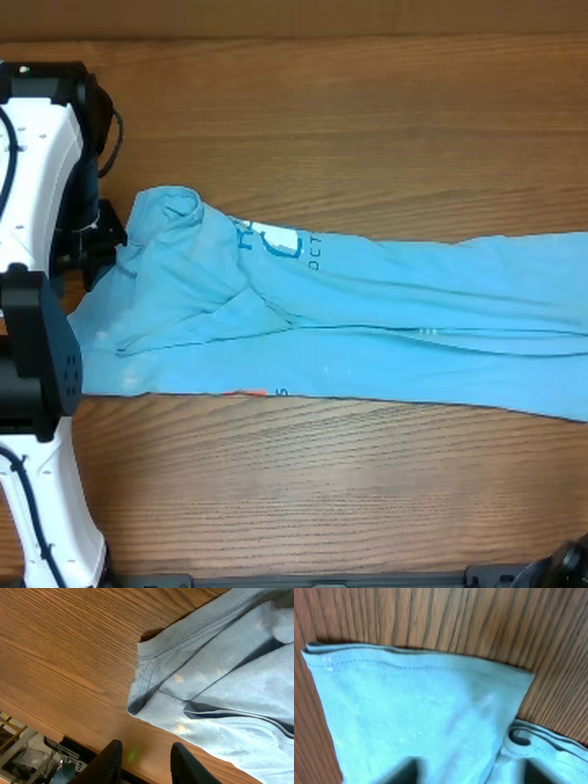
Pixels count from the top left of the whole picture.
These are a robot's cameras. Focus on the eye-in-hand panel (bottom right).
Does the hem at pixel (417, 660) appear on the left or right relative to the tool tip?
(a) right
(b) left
b

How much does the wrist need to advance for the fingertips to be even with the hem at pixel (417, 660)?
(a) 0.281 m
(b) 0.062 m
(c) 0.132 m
b

